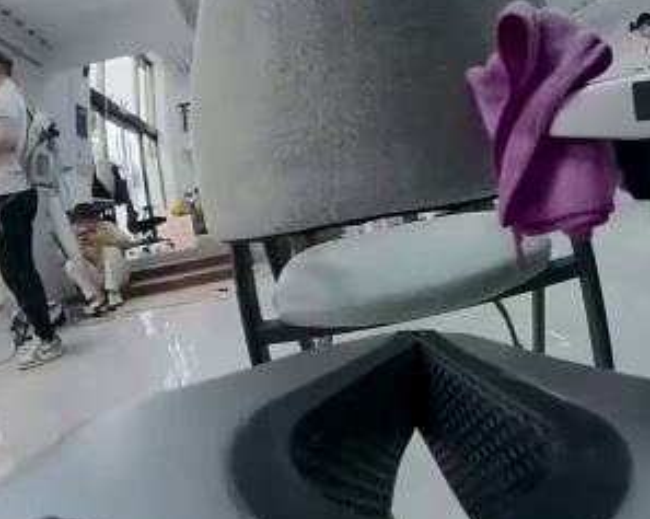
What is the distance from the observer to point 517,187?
16.0 cm

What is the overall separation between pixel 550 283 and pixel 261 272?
2.878 metres

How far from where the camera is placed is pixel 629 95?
0.318ft

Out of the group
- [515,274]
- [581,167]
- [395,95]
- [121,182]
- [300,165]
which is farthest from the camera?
[121,182]

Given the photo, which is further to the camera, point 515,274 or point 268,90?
point 515,274

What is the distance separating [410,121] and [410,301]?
0.776ft

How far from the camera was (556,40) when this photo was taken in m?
0.119

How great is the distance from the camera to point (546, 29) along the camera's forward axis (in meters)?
0.120

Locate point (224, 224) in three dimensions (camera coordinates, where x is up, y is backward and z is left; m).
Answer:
(0.031, -0.320, 0.095)

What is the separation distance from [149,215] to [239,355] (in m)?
4.352

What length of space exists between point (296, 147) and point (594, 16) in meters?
6.906

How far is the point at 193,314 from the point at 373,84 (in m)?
2.374

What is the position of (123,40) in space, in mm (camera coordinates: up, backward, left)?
(2342, -3222, 2527)

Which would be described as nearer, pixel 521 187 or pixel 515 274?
pixel 521 187

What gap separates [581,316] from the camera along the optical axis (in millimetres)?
1088

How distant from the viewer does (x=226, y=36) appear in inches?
8.96

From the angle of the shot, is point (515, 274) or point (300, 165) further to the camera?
point (515, 274)

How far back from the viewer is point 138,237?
502.8 centimetres

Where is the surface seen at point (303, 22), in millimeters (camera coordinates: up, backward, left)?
(161, -195, 23)

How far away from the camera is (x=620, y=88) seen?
9.9cm

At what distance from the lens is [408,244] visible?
460 millimetres

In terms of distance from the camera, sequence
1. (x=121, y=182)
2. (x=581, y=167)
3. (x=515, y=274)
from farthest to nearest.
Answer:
1. (x=121, y=182)
2. (x=515, y=274)
3. (x=581, y=167)

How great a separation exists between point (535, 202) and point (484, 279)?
216mm
